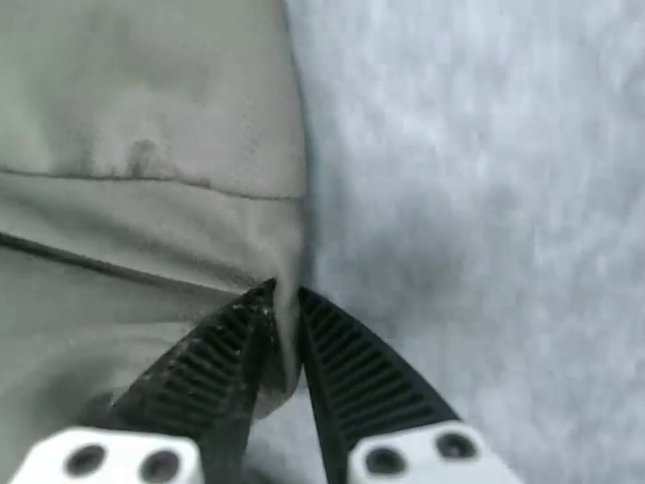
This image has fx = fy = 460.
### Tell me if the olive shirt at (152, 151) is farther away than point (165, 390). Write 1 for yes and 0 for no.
1

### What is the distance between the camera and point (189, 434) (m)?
0.080 m

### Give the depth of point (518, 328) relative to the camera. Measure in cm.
12.9 cm

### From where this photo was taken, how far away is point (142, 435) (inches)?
3.1 in

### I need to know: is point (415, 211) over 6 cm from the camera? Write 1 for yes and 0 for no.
1

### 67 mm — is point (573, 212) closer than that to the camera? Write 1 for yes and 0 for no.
0

